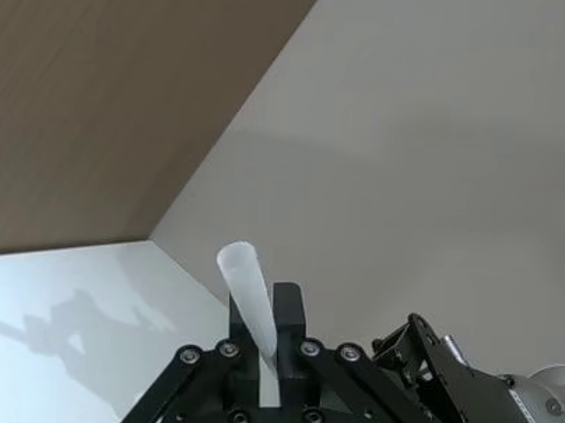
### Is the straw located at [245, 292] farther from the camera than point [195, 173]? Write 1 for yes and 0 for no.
0

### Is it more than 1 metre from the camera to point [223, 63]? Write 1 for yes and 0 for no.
0

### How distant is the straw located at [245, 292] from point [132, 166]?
Roughly 0.47 metres in a straight line.

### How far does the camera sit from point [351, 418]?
Roughly 0.13 metres.

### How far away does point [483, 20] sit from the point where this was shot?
Close to 0.65 metres.

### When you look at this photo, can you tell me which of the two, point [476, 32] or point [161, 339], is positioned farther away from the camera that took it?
point [476, 32]

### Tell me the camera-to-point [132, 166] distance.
Approximately 0.60 metres.

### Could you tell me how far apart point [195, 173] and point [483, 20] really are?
roughly 0.41 metres

